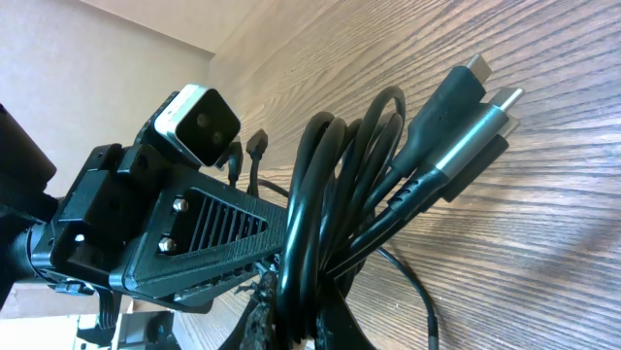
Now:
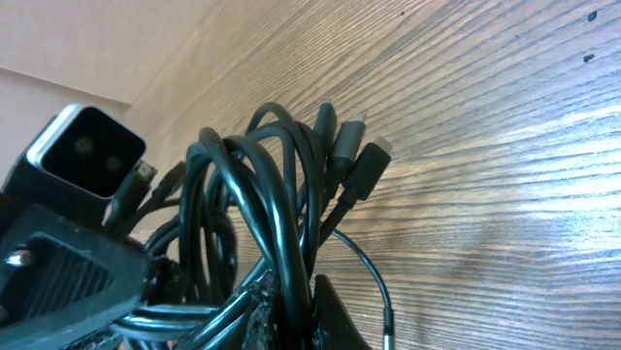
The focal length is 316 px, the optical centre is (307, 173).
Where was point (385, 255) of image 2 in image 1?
[476, 237]
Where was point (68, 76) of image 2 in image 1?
[162, 22]
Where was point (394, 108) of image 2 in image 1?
[516, 67]
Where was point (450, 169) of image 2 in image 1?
[587, 148]
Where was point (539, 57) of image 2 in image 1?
out of view
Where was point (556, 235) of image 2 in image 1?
out of view
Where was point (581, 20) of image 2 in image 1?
out of view
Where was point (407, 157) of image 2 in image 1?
[523, 129]
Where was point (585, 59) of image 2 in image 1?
out of view
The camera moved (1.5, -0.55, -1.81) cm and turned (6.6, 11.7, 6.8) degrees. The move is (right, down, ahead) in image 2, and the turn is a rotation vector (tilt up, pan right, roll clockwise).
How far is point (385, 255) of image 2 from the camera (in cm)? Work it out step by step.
Same point in image 1: (476, 237)
Lens distortion: small
Corrected for the turn = (476, 237) rotated by (-6.6, -11.7, -6.8) degrees = (411, 253)
Parallax in x = 411 - 385 = 26 px
Pixels from centre = 411 - 307 = 104 px
Depth = (focal length * move right - pixels from centre * move ahead) / parallax = (316 * 1.5 - 104 * (-1.81)) / 26 = (474 - (-188.24)) / 26 = 662.24 / 26 = 25.5 cm
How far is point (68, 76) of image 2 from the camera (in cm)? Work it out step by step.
Same point in image 1: (162, 22)
Lens distortion: small
Corrected for the turn = (162, 22) rotated by (-6.6, -11.7, -6.8) degrees = (67, 72)
Parallax in y = 72 - 76 = -4 px, too small to triangulate
Depth ≈ 77.3 cm
